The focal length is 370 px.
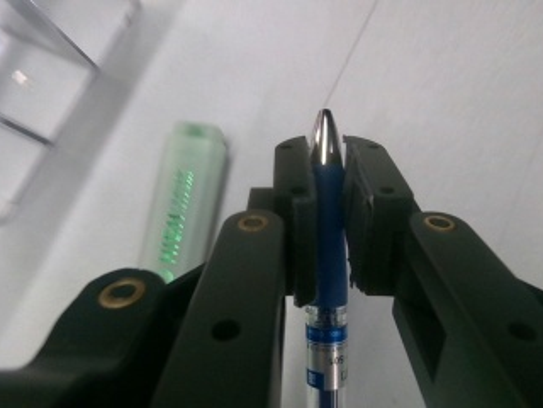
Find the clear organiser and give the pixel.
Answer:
[2,94]

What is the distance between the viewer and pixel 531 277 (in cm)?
14.2

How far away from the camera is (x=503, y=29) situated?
0.16m

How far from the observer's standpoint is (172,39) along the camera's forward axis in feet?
0.59

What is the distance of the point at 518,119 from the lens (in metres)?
0.15

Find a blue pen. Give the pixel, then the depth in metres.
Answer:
[328, 255], 0.095 metres

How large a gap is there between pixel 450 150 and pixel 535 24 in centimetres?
7.6

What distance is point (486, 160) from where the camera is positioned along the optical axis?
6.01 inches

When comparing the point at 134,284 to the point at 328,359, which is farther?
the point at 328,359

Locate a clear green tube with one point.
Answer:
(182, 204)

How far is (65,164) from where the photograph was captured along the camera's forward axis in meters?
0.17

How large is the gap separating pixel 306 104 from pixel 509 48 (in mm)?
98

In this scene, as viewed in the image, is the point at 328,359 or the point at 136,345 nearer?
the point at 136,345

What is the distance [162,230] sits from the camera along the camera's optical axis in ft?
0.49

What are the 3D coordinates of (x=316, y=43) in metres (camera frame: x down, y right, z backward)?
(-0.076, 0.021, -0.172)

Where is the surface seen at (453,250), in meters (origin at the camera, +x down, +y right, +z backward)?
(0.009, 0.034, -0.066)

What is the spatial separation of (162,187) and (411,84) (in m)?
0.12

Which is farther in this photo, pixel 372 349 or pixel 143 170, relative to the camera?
pixel 143 170

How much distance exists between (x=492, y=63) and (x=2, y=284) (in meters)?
0.24

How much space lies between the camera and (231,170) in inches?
6.48
